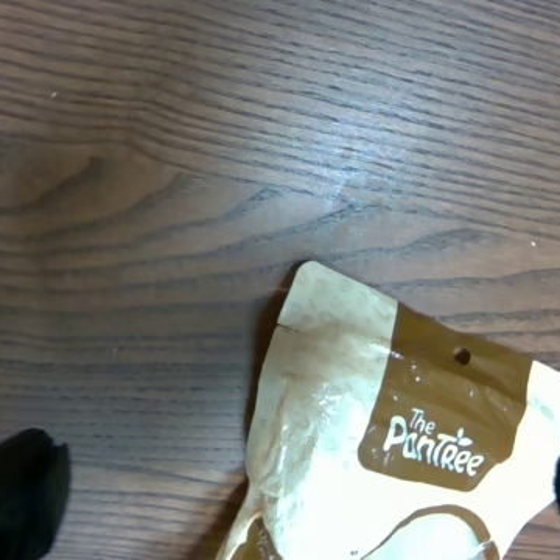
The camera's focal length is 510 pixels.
The lateral correction needed for the brown pouch @ (414, 422) is to the right.
The fingertips would draw even with the brown pouch @ (414, 422) after a forward move of 7.8 centimeters.
